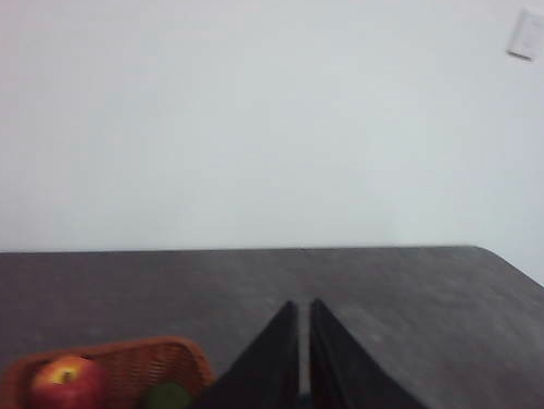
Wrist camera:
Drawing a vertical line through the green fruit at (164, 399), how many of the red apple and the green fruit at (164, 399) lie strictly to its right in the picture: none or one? none
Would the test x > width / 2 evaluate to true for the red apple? no
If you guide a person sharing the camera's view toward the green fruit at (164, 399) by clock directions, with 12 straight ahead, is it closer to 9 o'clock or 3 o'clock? 9 o'clock
